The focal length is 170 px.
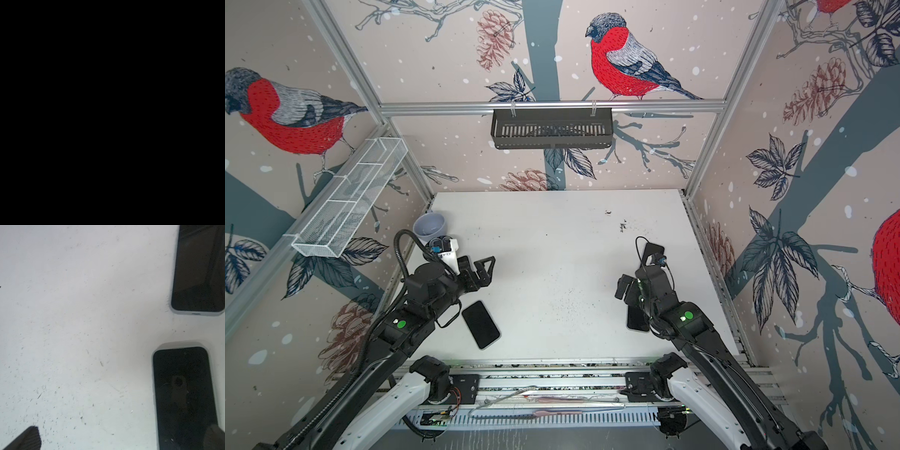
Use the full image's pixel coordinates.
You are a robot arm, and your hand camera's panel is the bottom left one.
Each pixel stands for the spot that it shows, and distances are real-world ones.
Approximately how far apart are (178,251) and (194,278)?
0.166 feet

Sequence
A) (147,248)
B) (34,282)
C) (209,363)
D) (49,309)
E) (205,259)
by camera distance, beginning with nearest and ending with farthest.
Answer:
(209,363)
(205,259)
(147,248)
(49,309)
(34,282)

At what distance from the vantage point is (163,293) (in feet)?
0.84

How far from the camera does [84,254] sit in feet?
1.09

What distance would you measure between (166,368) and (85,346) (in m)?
0.13

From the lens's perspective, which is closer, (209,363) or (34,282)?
(209,363)

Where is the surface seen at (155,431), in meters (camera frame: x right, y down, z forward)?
(0.057, 0.115, 0.219)

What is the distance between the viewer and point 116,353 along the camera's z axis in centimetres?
26.3

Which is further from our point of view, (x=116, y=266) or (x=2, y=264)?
(x=2, y=264)

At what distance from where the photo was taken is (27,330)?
0.34m

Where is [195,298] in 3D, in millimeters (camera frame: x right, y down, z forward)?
(116, -51, 228)

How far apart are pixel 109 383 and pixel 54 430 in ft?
0.36

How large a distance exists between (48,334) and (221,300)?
28.1cm

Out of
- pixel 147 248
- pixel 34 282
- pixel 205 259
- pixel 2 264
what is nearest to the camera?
pixel 205 259

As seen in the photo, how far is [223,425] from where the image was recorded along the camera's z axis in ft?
0.64

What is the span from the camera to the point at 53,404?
0.28m

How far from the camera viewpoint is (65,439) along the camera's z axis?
0.852ft

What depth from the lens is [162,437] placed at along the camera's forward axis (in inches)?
8.23

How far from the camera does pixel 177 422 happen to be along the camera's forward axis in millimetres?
205

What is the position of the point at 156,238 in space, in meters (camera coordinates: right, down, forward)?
(0.076, -0.158, 0.283)

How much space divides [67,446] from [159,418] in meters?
0.14

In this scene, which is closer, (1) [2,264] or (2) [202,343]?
(2) [202,343]

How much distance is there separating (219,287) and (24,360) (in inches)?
13.28
